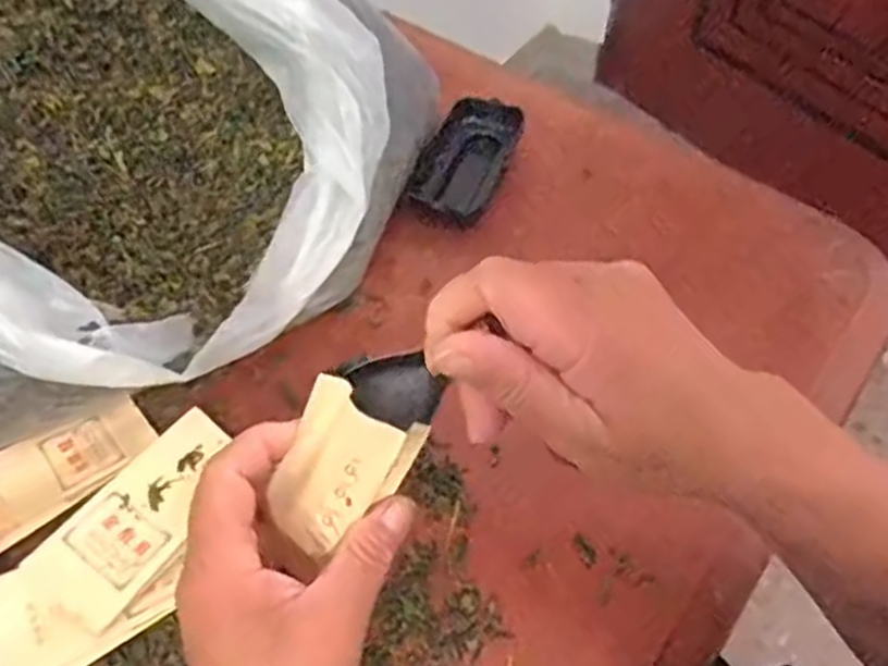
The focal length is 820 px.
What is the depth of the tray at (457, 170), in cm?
54.7
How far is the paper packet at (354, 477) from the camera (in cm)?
34.6
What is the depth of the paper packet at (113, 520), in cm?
40.3
